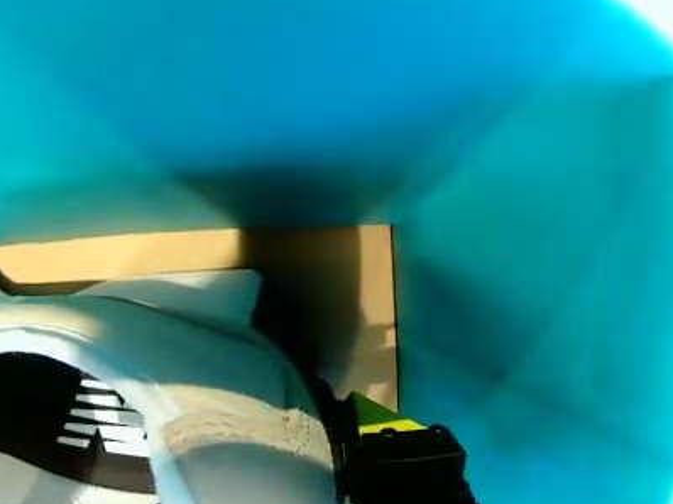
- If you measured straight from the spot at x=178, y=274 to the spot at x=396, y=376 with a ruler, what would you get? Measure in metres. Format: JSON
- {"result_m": 0.104}
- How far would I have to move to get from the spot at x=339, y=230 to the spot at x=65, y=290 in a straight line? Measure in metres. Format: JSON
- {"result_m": 0.127}
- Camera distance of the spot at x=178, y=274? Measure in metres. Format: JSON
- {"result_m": 0.130}
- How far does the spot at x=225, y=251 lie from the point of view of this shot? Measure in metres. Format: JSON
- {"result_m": 0.140}
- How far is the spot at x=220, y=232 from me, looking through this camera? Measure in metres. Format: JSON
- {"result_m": 0.140}
